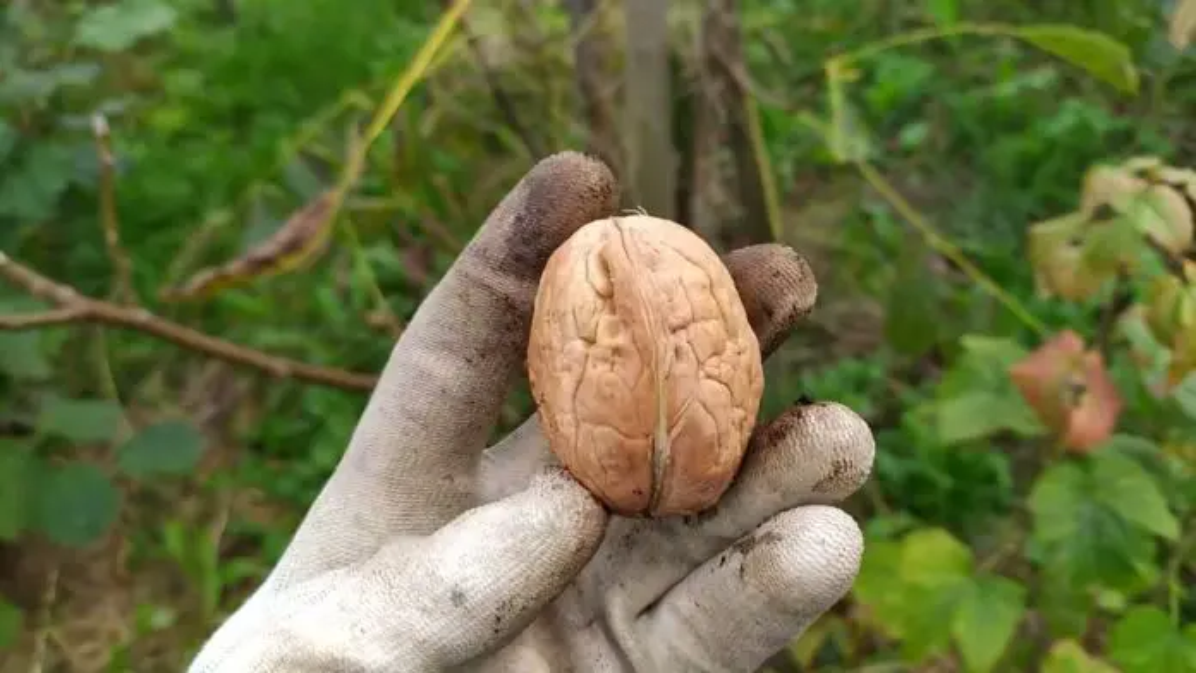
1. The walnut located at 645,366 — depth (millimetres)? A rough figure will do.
314 mm
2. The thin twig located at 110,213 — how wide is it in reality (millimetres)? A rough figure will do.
4 mm
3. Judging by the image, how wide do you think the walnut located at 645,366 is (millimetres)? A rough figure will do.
45 mm
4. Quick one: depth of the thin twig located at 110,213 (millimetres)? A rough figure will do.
457 mm
